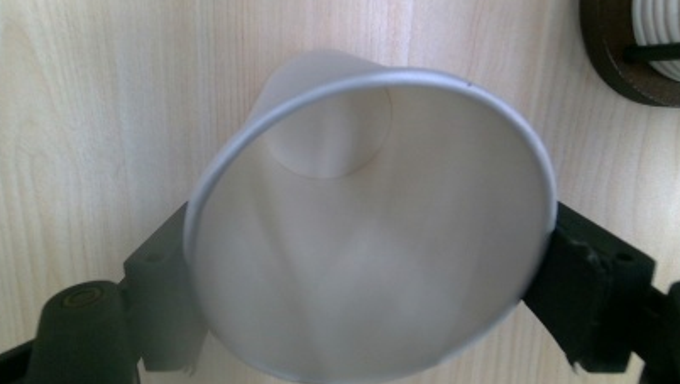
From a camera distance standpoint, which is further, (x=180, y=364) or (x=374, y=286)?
(x=374, y=286)

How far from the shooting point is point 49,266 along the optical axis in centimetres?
16.7

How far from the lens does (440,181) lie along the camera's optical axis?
10.2 centimetres

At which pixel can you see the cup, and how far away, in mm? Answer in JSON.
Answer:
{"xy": [372, 222], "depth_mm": 128}

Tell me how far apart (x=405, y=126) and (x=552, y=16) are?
0.089 metres

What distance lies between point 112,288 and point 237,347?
1.05 inches

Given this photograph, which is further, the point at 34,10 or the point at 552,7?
the point at 552,7

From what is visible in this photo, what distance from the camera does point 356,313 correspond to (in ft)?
0.312

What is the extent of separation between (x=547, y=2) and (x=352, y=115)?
9.8 centimetres

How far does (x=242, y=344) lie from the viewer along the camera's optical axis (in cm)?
7.6

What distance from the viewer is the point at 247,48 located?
0.497 feet

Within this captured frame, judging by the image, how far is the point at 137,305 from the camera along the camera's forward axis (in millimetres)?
66

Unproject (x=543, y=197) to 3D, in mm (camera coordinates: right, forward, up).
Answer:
(41, 75, -1)

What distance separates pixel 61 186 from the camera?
0.158 m

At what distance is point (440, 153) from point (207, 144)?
10.4 cm

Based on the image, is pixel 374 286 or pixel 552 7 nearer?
pixel 374 286

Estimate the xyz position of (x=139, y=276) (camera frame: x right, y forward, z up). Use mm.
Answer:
(-36, 64, -15)

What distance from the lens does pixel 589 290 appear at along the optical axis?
6.9cm
